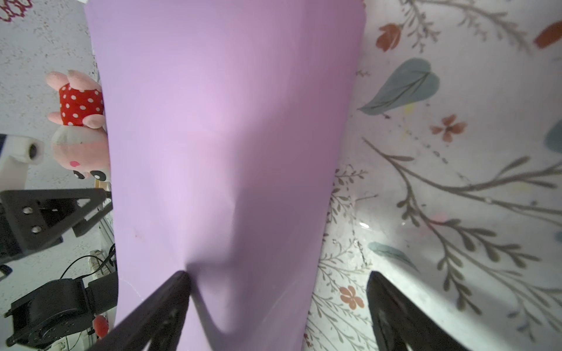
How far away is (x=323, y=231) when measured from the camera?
0.129 metres

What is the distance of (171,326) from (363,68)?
0.478ft

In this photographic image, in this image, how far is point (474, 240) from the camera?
0.085m

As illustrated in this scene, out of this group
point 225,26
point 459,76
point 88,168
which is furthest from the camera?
point 88,168

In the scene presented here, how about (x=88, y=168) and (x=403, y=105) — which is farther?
(x=88, y=168)

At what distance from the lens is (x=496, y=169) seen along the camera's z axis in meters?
0.079

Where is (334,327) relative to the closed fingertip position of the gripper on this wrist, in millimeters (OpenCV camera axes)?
(37, 47, 38)

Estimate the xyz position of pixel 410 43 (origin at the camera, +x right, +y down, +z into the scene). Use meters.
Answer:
(0.062, -0.056, 0.092)

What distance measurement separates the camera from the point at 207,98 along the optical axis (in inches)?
2.56

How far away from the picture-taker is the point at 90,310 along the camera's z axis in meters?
0.362

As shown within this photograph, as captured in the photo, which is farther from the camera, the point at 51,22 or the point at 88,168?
the point at 51,22

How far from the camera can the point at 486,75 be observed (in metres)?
0.078

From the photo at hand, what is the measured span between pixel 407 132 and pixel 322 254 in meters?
0.086

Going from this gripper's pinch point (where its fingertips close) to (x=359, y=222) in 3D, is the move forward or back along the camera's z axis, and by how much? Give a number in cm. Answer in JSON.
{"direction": "forward", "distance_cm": 2.0}

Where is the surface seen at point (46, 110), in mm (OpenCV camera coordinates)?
(-571, -140, 480)

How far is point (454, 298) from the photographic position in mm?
92

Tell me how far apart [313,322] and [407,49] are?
16.9cm

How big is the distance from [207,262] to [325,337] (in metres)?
0.105

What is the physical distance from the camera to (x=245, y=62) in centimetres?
6.3

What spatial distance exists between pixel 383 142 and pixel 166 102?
0.102 meters

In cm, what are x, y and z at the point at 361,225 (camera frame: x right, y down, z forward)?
(4.8, 2.9, 11.5)

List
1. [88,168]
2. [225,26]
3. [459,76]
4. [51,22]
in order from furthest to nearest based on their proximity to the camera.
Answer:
[51,22] → [88,168] → [459,76] → [225,26]

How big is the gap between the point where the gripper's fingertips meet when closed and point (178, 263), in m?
0.054

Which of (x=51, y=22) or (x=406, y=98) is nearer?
(x=406, y=98)

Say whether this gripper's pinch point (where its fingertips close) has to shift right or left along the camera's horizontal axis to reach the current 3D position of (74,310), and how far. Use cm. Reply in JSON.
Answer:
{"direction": "left", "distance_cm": 35.3}

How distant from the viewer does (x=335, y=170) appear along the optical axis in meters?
0.120

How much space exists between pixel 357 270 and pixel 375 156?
0.213ft
